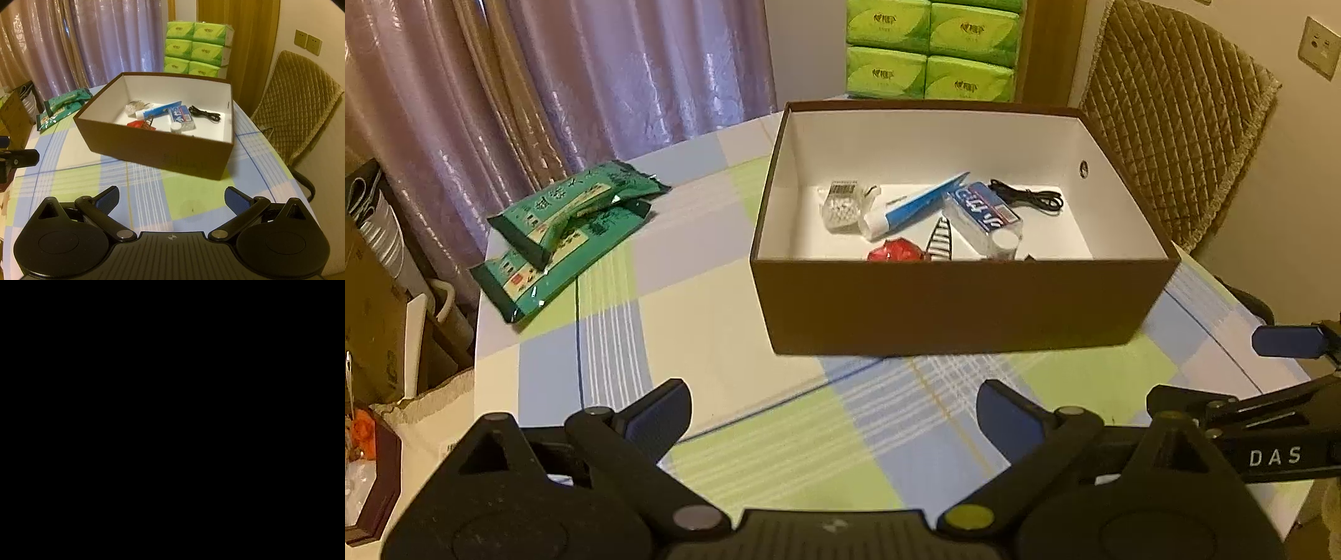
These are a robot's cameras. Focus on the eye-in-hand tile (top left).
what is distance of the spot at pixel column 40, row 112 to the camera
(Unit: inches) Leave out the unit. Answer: 49.1
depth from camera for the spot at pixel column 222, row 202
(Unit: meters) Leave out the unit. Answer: 0.298
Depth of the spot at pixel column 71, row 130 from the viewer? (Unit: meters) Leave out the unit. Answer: 0.464
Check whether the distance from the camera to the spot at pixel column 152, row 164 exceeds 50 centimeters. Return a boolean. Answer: False
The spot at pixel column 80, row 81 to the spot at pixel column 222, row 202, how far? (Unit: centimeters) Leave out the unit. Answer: 155.2
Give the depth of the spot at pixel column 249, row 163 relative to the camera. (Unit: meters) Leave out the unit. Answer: 0.354
